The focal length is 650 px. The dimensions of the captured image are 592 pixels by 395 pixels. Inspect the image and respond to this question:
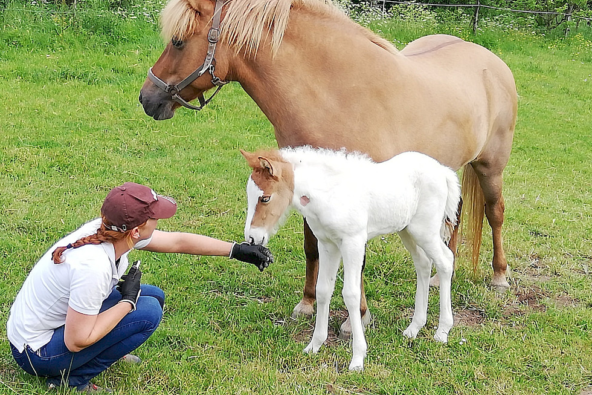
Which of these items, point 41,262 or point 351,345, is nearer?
point 41,262

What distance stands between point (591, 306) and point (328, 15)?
2660 millimetres

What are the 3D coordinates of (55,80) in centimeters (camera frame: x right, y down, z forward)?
(-322, -157, 852)

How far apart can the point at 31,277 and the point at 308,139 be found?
151cm

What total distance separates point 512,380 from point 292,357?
1.15 meters

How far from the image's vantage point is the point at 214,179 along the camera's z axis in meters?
6.27

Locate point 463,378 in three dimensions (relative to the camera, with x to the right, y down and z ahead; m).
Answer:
(0.87, 0.94, 3.40)

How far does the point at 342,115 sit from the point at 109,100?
545 cm

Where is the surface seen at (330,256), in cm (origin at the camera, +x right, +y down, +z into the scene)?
(18, 31, 342)

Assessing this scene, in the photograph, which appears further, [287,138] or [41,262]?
[287,138]

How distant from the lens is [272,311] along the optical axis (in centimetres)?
409

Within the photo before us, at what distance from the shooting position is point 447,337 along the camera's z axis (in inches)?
150

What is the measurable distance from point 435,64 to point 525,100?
718 cm

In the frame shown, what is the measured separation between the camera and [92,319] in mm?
2712

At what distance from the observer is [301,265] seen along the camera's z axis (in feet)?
15.7

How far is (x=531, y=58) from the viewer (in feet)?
43.1

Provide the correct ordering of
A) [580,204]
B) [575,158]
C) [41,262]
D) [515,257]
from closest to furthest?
[41,262] < [515,257] < [580,204] < [575,158]

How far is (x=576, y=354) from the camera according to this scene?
12.1ft

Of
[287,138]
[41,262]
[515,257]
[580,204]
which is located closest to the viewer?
[41,262]

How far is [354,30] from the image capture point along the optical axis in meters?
3.55

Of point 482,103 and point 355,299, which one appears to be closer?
point 355,299

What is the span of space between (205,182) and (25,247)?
2004 mm

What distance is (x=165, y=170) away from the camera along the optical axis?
20.7 feet
